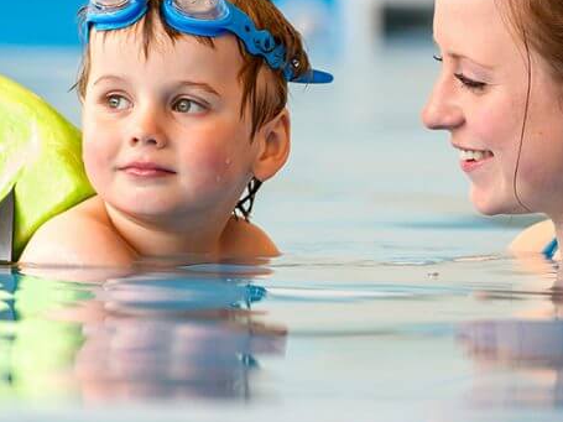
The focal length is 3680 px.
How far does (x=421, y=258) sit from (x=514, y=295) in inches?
43.0

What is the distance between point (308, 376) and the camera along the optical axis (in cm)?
375

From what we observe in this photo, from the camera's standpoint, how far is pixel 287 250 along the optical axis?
243 inches

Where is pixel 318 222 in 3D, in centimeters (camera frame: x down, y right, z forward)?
(2, 7, 712)

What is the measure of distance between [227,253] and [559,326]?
1502 millimetres

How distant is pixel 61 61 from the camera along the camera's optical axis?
57.8 feet

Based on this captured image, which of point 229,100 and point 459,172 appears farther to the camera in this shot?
point 459,172

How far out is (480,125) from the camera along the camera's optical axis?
5.16 meters

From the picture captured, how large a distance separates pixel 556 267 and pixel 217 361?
5.34ft

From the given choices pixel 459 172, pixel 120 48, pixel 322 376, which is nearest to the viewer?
pixel 322 376

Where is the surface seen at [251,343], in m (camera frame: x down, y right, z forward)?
(0.15, -0.03, 4.12)

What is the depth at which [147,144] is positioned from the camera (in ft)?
17.2

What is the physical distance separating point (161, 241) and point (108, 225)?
10cm

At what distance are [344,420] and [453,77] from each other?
6.38 ft

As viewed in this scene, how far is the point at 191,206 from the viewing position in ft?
17.8

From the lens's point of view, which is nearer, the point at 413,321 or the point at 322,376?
the point at 322,376

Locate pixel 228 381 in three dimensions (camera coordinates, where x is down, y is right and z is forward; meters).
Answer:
(0.17, -0.05, 3.65)

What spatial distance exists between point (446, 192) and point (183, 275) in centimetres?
319

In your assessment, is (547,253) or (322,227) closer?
(547,253)

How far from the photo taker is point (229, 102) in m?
5.36

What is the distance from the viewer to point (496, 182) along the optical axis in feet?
17.2

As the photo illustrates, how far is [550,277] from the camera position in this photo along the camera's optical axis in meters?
5.22

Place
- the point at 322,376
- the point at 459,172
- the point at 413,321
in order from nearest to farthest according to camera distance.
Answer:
the point at 322,376, the point at 413,321, the point at 459,172
